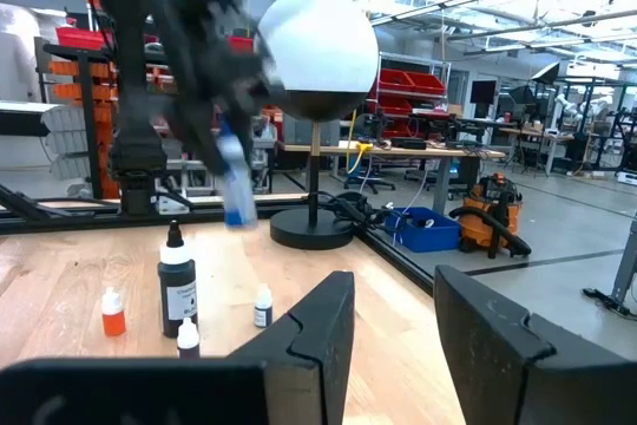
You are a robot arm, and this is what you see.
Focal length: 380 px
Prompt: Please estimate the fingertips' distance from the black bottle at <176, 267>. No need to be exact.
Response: I'd put it at 13 in.

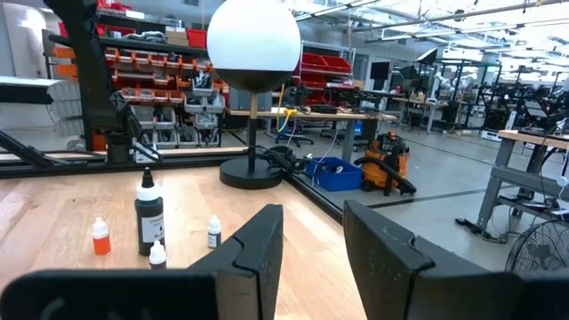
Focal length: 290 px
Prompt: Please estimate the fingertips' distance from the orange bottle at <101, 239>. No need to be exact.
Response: I'd put it at 15 in.

